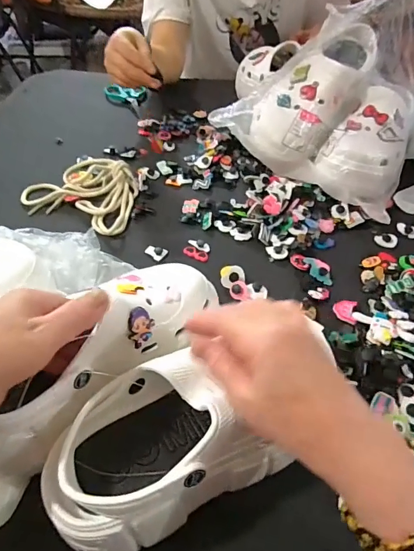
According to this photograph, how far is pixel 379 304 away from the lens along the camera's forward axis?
47.1 centimetres

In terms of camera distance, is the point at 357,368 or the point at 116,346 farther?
the point at 357,368

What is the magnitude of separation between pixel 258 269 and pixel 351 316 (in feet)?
0.409

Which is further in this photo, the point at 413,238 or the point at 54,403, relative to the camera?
the point at 413,238

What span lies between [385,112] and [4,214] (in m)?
0.581

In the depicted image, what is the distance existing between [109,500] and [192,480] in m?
0.053

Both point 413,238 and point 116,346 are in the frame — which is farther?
point 413,238

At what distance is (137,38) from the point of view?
0.647m

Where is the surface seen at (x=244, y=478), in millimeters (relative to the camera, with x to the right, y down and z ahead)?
(28, 153, 314)

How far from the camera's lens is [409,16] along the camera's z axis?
0.649 m

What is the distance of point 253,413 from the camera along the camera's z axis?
24.0 cm

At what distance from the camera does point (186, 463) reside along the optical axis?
27.2 cm

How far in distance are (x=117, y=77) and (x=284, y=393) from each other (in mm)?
582

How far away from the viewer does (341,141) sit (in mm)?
564

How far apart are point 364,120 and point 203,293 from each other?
0.378 metres

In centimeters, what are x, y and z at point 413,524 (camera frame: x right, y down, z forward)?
(10.6, 12.8, 21.5)

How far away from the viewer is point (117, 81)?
0.649 metres

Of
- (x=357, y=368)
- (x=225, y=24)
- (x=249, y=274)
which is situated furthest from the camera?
(x=225, y=24)

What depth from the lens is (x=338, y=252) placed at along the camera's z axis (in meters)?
0.549

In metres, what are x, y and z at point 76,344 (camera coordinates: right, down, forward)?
(-0.097, 0.051, 0.310)

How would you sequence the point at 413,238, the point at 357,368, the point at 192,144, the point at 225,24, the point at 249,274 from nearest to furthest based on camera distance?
1. the point at 357,368
2. the point at 249,274
3. the point at 413,238
4. the point at 192,144
5. the point at 225,24

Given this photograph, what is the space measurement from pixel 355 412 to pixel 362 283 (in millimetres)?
297

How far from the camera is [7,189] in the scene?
0.716m
